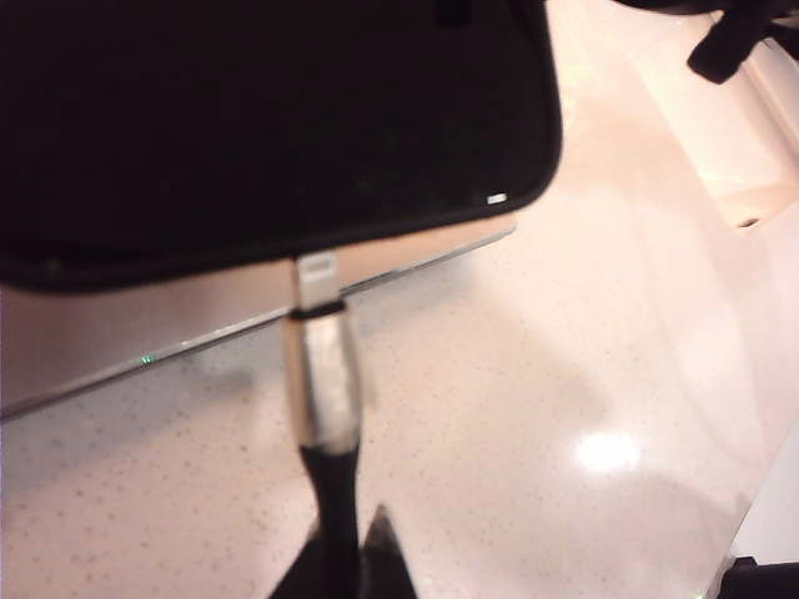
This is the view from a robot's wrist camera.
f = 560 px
From where the picture was taken, the phone @ 264,119 is about 63 millimetres away.
In the wrist camera image, pointing straight at the phone @ 264,119 requires the gripper to move up.
The left/right displacement of the phone @ 264,119 relative to the tool tip is 7 millimetres to the left.
